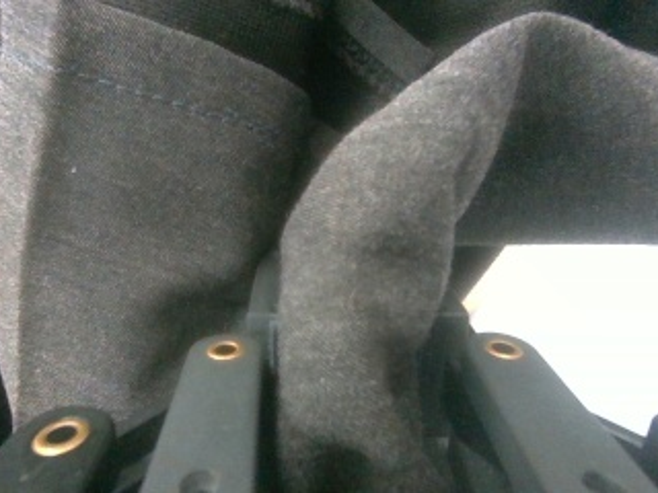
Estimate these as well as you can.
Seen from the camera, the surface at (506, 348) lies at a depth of 73 mm.
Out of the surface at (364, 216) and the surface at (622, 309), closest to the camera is the surface at (364, 216).
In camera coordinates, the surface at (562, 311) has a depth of 261 mm.
